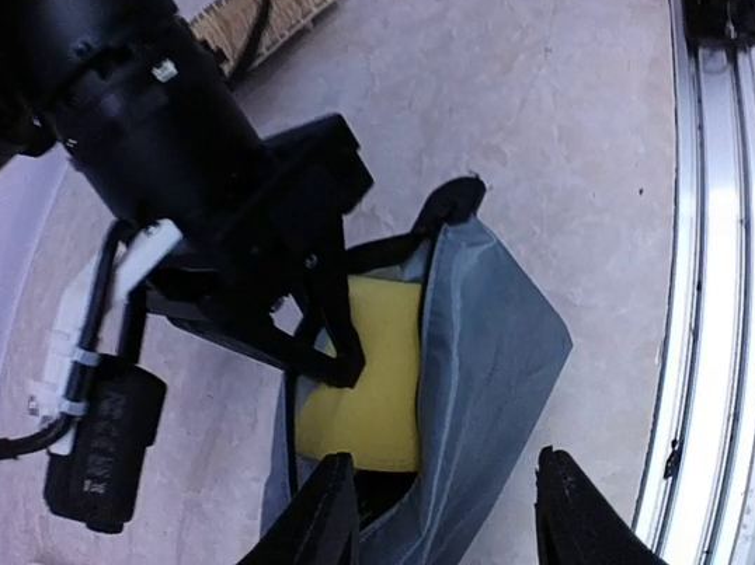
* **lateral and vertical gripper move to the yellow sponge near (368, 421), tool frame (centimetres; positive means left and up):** 3, -7
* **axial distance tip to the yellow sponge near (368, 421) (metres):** 0.08
